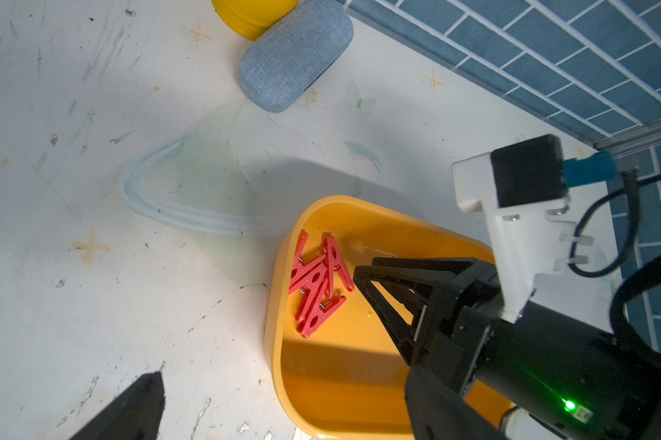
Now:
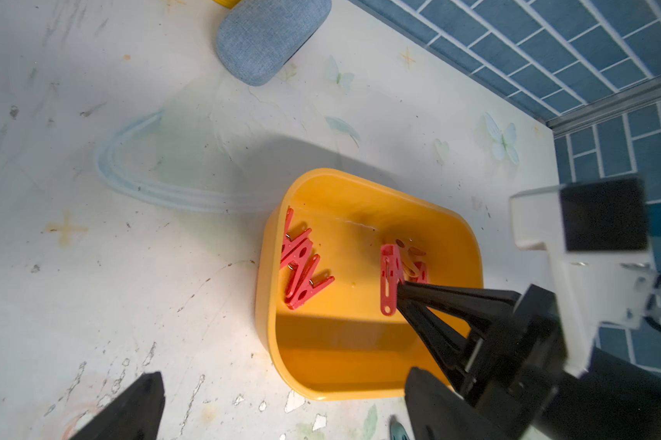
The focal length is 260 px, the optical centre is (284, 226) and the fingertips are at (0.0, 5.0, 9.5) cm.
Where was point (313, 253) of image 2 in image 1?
[327, 279]
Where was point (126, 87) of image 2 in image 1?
[154, 116]
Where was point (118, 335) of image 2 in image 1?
[130, 352]
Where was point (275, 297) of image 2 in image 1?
[282, 320]
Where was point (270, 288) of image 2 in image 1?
[278, 311]
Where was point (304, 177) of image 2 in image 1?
[319, 202]
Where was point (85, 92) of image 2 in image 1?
[116, 121]
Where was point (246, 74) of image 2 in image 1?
[266, 102]
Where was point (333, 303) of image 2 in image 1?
[347, 332]
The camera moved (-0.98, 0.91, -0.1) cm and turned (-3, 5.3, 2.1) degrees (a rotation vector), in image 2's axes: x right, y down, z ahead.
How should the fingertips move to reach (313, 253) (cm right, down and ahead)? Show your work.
Same point in image 1: (327, 279)
Lens distortion: small, but non-square pixels can throw off triangulation
Depth by eye ≈ 26.9 cm
Right of the camera = (x - centre x) × depth / focal length = (313 - 284) × 26.9 / 260 = 3.0 cm
Down from the camera = (y - centre y) × depth / focal length = (253 - 226) × 26.9 / 260 = 2.8 cm
Offset = (right, down, depth) - fingertips = (3.0, 2.8, 26.9) - (0.0, 5.0, 9.5) = (3.0, -2.2, 17.4) cm
Between the fingers? no
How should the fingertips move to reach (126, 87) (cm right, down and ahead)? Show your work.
Same point in image 1: (154, 116)
Lens distortion: small
Without the rotation = (154, 116) rotated by (3, -5.3, -2.1) degrees = (114, 99)
Shift in x = 114 - 126 = -12 px
Pixels from centre = 114 - 284 = -170 px
Depth = (focal length × move right - pixels from centre × move ahead) / shift = (260 × (-0.98) - (-170) × (-0.1)) / (-12) = (-254.8 - 17) / (-12) = -271.8 / (-12) = 22.7 cm
Right of the camera ≈ -13.8 cm
Down from the camera ≈ -11.4 cm
Offset = (right, down, depth) - fingertips = (-13.8, -11.4, 22.7) - (0.0, 5.0, 9.5) = (-13.8, -16.4, 13.2) cm
Between the fingers? no
